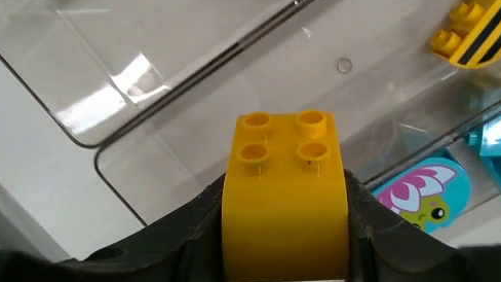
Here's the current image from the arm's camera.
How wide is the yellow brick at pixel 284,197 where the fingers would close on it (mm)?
32 mm
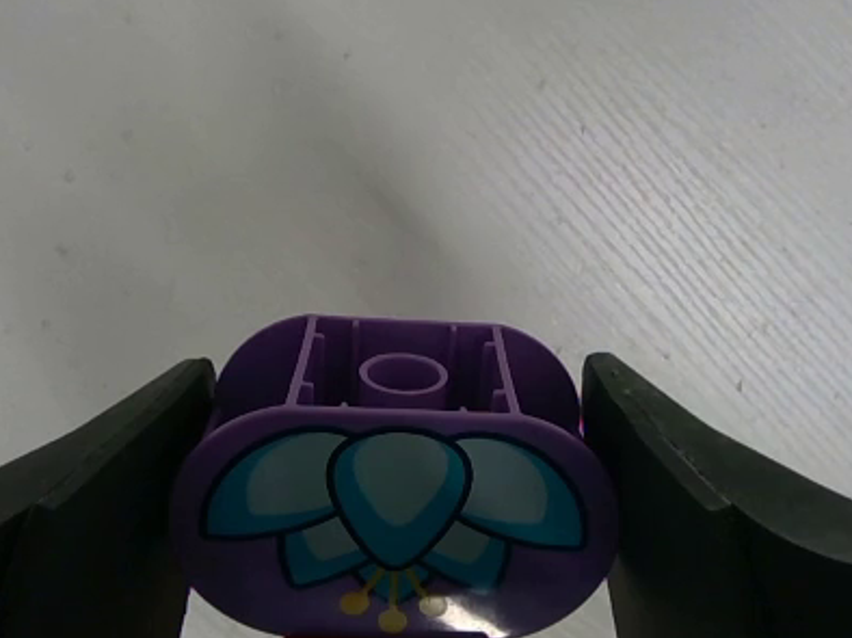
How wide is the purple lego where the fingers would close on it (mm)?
58 mm
